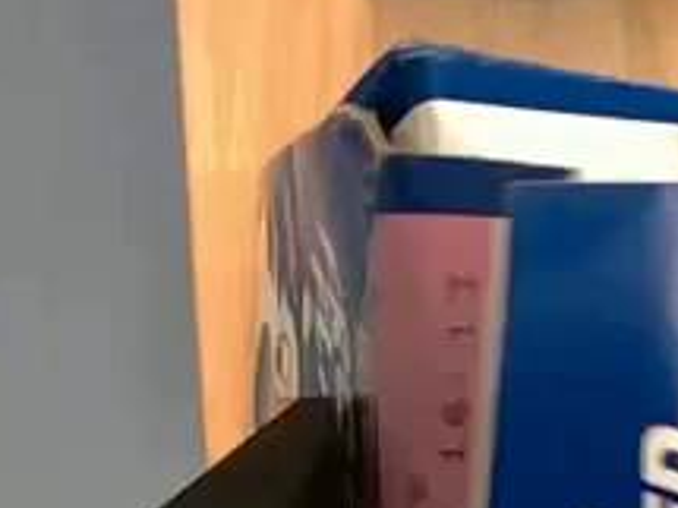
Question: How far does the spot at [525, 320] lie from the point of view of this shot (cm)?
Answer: about 7.6 centimeters

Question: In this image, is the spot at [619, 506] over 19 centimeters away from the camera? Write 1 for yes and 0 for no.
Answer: 0

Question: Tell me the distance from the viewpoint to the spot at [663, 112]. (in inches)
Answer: about 3.1 inches

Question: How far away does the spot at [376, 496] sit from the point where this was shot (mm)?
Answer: about 85 millimeters

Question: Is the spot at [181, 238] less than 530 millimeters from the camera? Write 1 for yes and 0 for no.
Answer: 1

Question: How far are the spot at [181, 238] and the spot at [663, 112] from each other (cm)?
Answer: about 27.0 centimeters

